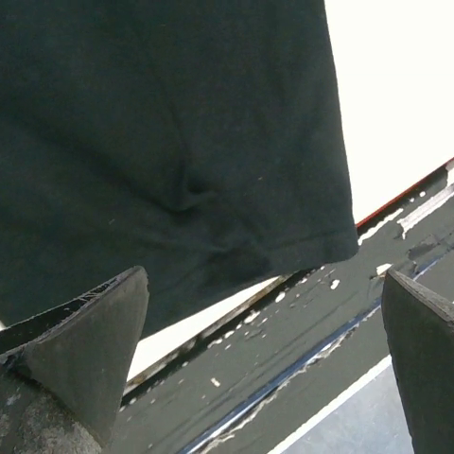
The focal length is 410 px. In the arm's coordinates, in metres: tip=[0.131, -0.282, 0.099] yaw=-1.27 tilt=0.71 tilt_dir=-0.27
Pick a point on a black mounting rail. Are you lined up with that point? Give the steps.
Black mounting rail: at (312, 359)
Where the gripper would land if it went straight down: (197, 218)
Offset right in the picture ≈ 0.085 m
Offset up in the picture ≈ -0.121 m
Picture right, in the arm's axes = (cos(yaw), sin(yaw)) = (cos(-1.27), sin(-1.27)) = (0.296, -0.955)
Picture up, in the arm's axes = (-sin(yaw), cos(yaw)) = (0.955, 0.296)
Move = offset right · picture right + offset up · picture up = 0.085 · (0.296, -0.955) + (-0.121) · (0.955, 0.296) = (-0.090, -0.117) m
Goal = tip + move = (0.131, -0.282) + (-0.090, -0.117) = (0.041, -0.399) m
Length of the move = √((-0.090)² + (-0.117)²) = 0.148 m
Lined up (within 0.02 m)? 0.148 ≥ 0.02, so no
